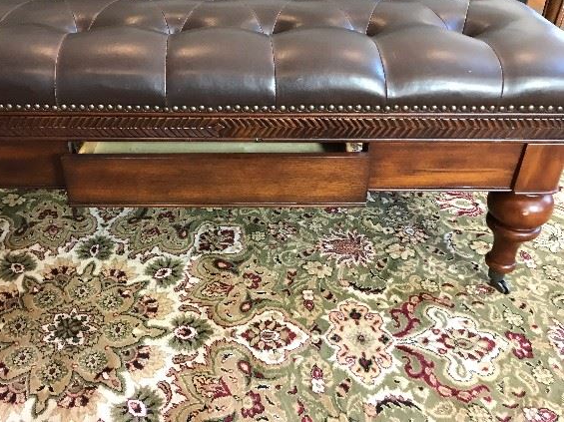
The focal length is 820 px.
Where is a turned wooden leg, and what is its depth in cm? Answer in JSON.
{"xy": [513, 229], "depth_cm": 152.5}
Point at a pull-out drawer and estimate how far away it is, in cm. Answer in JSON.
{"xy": [218, 178], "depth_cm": 147.6}
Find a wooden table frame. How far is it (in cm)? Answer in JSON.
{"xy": [228, 178], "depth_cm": 147.4}
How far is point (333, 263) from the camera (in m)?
1.689
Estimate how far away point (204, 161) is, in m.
1.462
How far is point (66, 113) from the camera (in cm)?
141.6
